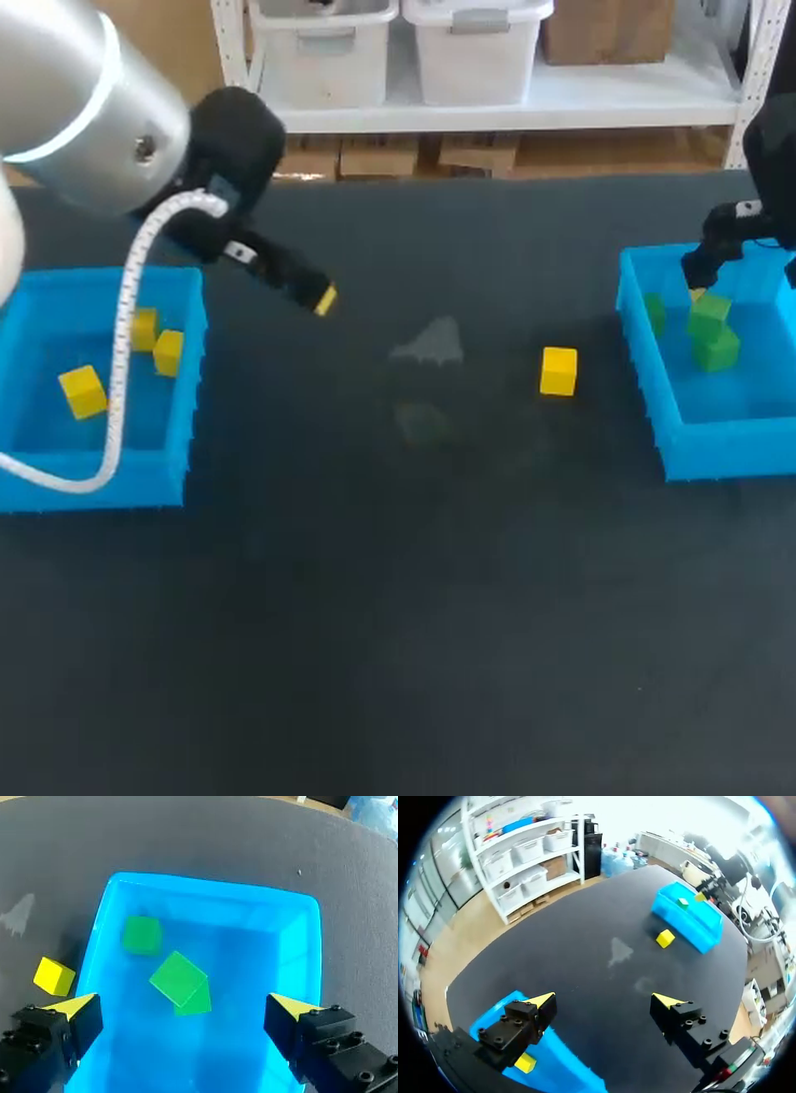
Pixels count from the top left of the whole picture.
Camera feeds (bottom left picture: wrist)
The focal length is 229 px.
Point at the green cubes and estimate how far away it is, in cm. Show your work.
Pixel: (179, 981)
Opposite edges: (169, 1000), (203, 971)
Apparent size = sqrt((203 - 169)^2 + (1000 - 971)^2) = 45 px
Actual size ≈ 3.0 cm
Distance = focal length * actual size / apparent size = 229 * 3.0 / 45 = 15.3 cm
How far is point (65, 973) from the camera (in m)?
0.199
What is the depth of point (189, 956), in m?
0.214
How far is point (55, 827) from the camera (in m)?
0.305
